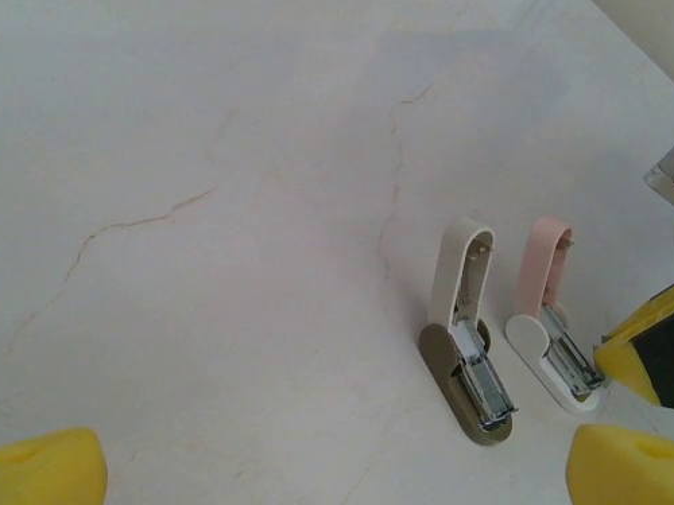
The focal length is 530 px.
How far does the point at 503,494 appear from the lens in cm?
25.5

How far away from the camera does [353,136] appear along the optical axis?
36.4cm

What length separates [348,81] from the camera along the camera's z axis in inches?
15.70

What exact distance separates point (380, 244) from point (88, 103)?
0.185 metres

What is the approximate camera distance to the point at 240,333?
250 mm

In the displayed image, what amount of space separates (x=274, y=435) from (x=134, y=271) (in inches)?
3.94

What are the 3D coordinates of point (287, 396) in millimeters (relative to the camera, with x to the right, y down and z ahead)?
(-23, 66, 242)

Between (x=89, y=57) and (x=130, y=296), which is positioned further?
(x=89, y=57)

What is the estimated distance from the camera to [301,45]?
1.322 ft

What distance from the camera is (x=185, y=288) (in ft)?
0.829

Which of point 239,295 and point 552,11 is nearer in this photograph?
point 239,295

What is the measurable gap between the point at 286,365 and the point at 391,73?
0.898 ft

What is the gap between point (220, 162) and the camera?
0.306 meters

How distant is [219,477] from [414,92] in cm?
32.4

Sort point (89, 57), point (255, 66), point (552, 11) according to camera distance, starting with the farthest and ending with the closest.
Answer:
point (552, 11) → point (255, 66) → point (89, 57)

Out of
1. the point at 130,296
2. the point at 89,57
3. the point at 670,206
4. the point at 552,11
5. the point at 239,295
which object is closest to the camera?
the point at 130,296

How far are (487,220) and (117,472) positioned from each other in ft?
0.898

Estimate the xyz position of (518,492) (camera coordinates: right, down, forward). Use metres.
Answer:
(0.089, 0.117, 0.258)

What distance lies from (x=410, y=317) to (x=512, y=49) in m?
0.371

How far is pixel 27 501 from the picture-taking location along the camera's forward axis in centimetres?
7.2

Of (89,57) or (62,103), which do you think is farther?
(89,57)

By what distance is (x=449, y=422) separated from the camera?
0.266 meters

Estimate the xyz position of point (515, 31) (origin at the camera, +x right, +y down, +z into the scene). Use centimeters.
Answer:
(18.9, -23.4, 56.4)
